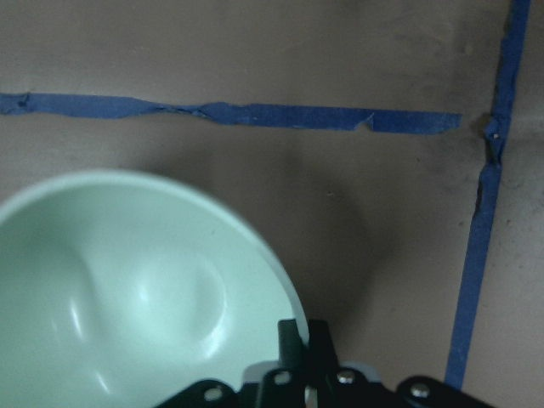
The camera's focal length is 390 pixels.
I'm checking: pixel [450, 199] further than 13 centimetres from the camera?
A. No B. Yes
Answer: B
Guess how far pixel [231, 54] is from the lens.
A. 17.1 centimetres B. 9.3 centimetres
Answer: A
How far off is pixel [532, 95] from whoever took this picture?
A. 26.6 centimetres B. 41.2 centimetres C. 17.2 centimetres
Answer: C
